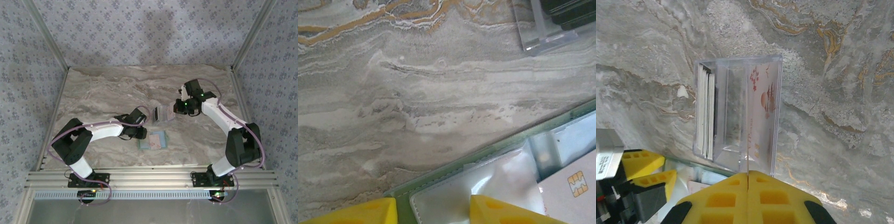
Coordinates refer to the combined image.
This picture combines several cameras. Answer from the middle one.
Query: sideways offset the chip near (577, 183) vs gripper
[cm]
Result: Right: 7.3 cm
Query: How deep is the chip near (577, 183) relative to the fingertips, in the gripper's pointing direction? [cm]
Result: 1.3 cm
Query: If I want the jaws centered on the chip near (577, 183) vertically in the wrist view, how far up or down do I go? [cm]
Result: Up: 0.2 cm
